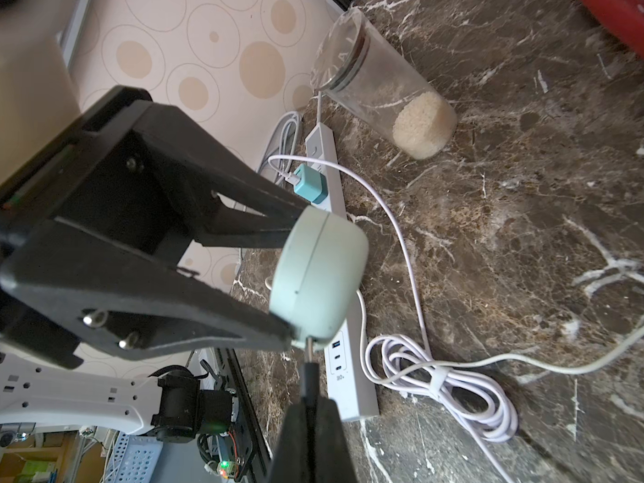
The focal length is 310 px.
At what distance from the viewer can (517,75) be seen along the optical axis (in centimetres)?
30.4

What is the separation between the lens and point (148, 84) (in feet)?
1.934

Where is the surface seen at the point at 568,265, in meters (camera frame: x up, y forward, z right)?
(-0.016, 0.230, 0.178)

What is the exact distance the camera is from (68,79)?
4.14 inches

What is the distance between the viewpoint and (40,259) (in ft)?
0.272

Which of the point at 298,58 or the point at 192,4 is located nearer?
the point at 192,4

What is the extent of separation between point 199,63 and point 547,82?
0.599 meters

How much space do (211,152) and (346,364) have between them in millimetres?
267

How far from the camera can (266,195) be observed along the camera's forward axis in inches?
4.75

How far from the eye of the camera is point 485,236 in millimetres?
283

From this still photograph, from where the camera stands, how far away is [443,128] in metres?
0.333

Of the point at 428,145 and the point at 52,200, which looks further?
the point at 428,145

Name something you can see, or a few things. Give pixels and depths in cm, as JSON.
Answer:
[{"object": "green case", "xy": [317, 279], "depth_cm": 9.3}]

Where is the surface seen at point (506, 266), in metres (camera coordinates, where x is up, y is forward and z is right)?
(-0.019, 0.262, 0.153)

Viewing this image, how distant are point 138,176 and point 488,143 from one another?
30.8 centimetres

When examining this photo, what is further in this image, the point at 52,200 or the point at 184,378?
the point at 184,378

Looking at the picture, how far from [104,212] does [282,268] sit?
0.236 ft

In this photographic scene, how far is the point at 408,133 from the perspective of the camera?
0.329 m
